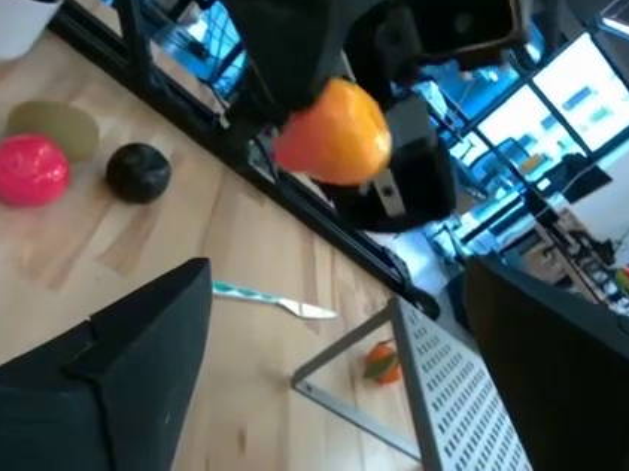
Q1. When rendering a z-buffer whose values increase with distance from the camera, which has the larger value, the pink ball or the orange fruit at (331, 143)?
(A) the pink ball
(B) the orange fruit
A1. (A) the pink ball

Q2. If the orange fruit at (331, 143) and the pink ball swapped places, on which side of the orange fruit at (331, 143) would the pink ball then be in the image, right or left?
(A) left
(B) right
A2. (B) right

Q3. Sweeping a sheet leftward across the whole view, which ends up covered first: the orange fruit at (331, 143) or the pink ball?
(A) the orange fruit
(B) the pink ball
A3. (A) the orange fruit

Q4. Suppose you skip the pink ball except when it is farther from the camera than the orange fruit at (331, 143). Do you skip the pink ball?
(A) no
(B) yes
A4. (A) no

